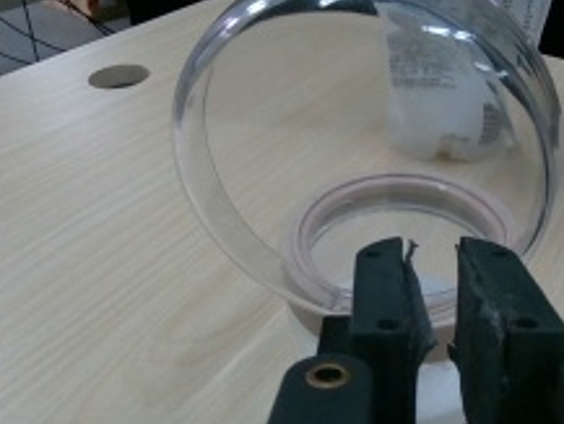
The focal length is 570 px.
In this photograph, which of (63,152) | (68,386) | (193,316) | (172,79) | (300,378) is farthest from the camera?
(172,79)

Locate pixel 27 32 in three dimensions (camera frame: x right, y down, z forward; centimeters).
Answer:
(-67.6, -48.5, 171.5)

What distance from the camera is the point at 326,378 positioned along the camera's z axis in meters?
0.07

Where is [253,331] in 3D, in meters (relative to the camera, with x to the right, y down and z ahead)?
(-0.013, 0.058, 0.276)

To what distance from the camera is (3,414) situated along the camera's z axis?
0.25m

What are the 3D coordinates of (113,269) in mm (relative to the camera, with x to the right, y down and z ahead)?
(-87, 31, 319)

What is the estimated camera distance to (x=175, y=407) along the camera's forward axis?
24.6 cm

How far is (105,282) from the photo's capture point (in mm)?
312

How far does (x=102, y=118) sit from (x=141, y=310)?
21.0cm

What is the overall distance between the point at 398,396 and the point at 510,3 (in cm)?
29.8

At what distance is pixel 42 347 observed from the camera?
280 mm

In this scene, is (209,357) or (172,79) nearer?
(209,357)

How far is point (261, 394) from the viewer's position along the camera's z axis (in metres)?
0.25

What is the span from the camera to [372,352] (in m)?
0.08

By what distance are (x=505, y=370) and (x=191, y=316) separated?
23.0 cm

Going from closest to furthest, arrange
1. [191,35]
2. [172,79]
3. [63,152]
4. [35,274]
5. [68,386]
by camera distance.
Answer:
1. [68,386]
2. [35,274]
3. [63,152]
4. [172,79]
5. [191,35]

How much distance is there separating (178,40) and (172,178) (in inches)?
9.21

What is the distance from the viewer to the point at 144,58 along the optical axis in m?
0.54

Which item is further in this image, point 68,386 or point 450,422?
point 68,386

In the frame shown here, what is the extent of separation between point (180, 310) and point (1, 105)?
28.0 cm

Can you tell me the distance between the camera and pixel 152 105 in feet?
1.53

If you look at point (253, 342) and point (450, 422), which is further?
point (253, 342)
